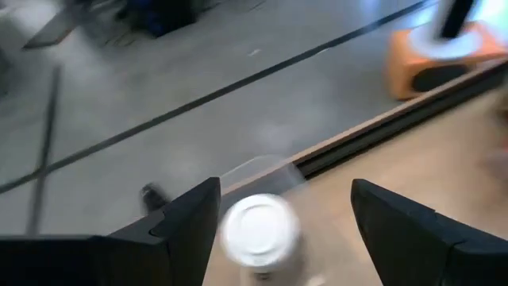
Prompt: Along the direction of approach, how far does the white-lidded jar @ (259, 230) lie ahead of the tips?
Response: 0.030 m.

Prompt: What lateral offset separates the white-lidded jar @ (259, 230) from the gripper's fingertips?
Response: Left by 0.008 m.

Prompt: Estimate the vertical offset, in the gripper frame, from the end-effector axis to the white-lidded jar @ (259, 230).
Response: Down by 0.045 m.

